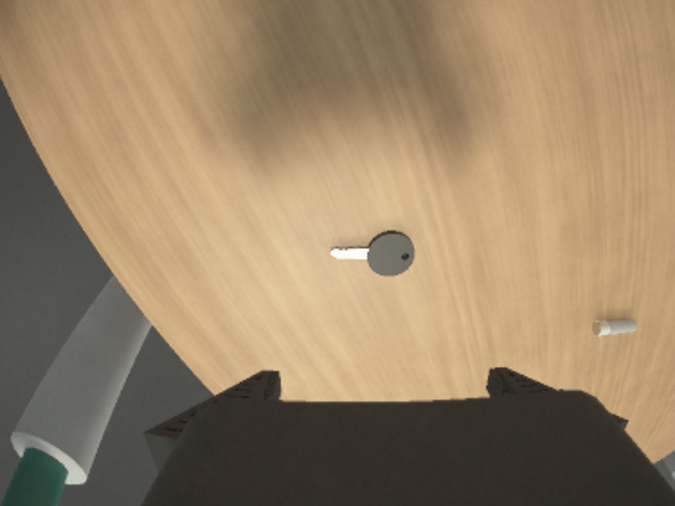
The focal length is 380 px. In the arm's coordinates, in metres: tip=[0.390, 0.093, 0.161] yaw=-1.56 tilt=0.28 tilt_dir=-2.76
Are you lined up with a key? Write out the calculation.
Key: at (382, 253)
Going straight down, the gripper lands at: (358, 258)
Gap right in the image ≈ 0.012 m
Gap up in the image ≈ 0.003 m
Image right, in the arm's axes = (cos(yaw), sin(yaw)) = (cos(-1.56), sin(-1.56)) = (0.011, -1.000)
Image up, in the arm's axes = (-sin(yaw), cos(yaw)) = (1.000, 0.011)
Move = gap right · image right + gap up · image up = 0.012 · (0.011, -1.000) + 0.003 · (1.000, 0.011) = (0.003, -0.012) m
Goal = tip + move = (0.390, 0.093) + (0.003, -0.012) = (0.393, 0.081) m
Length of the move = √(0.003² + (-0.012)²) = 0.012 m
Lined up (within 0.02 m)? 0.012 < 0.02, so yes
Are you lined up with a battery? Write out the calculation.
Battery: at (614, 326)
Going straight down, the gripper lands at: (358, 258)
Gap right in the image ≈ 0.192 m
Gap up in the image ≈ -0.065 m
Image right, in the arm's axes = (cos(yaw), sin(yaw)) = (cos(-1.56), sin(-1.56)) = (0.011, -1.000)
Image up, in the arm's axes = (-sin(yaw), cos(yaw)) = (1.000, 0.011)
Move = gap right · image right + gap up · image up = 0.192 · (0.011, -1.000) + (-0.065) · (1.000, 0.011) = (-0.063, -0.193) m
Goal = tip + move = (0.390, 0.093) + (-0.063, -0.193) = (0.327, -0.100) m
Length of the move = √((-0.063)² + (-0.193)²) = 0.203 m
Lined up (within 0.02 m)? 0.203 ≥ 0.02, so no
